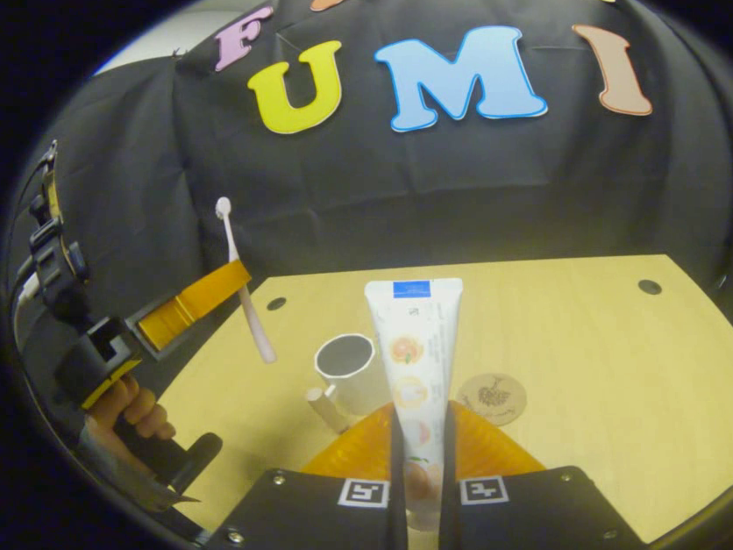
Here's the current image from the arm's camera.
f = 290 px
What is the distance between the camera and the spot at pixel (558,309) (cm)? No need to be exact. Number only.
41
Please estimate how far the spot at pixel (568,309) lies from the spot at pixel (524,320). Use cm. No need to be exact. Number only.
9
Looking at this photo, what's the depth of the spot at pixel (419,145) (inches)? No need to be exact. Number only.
23
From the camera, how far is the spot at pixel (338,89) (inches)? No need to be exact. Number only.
23
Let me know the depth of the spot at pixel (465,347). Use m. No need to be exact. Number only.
0.41
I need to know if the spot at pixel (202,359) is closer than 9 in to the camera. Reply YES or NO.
NO
